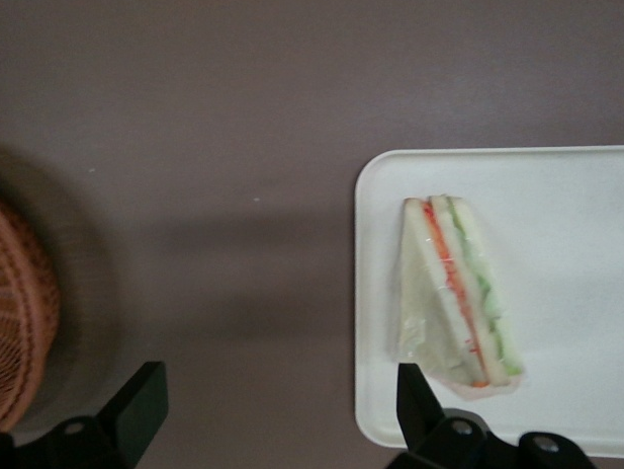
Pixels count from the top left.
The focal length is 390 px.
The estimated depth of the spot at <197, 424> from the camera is 38 centimetres.
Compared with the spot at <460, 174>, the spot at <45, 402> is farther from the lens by 7 centimetres.
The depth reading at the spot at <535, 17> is 30 centimetres.
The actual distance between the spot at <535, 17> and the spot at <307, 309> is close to 29 centimetres.
